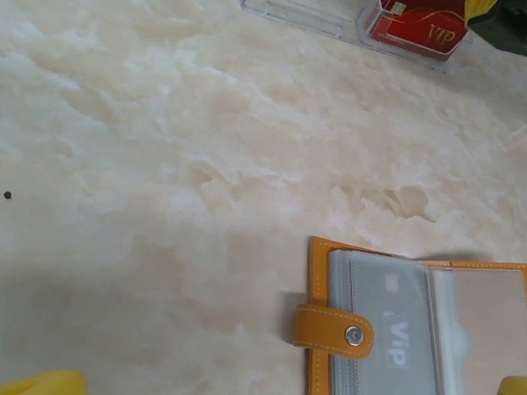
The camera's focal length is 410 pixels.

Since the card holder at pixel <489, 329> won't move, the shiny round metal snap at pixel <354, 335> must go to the right in the image to meet it.
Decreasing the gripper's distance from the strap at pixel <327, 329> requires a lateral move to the right.
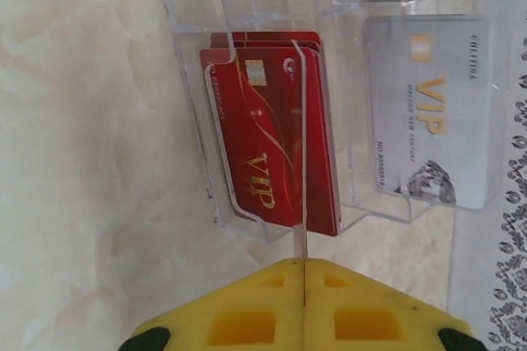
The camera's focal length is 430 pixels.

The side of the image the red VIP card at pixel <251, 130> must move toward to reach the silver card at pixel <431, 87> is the right.
